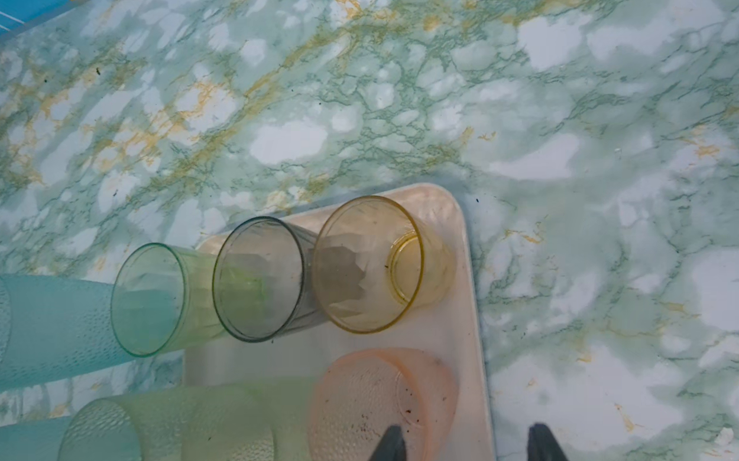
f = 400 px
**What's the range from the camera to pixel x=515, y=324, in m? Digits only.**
0.258

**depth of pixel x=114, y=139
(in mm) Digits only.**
526

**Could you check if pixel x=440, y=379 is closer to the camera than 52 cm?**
yep

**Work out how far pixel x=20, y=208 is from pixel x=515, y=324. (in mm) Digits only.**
618

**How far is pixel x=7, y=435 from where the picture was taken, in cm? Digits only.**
34.9

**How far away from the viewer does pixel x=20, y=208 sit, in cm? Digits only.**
59.8

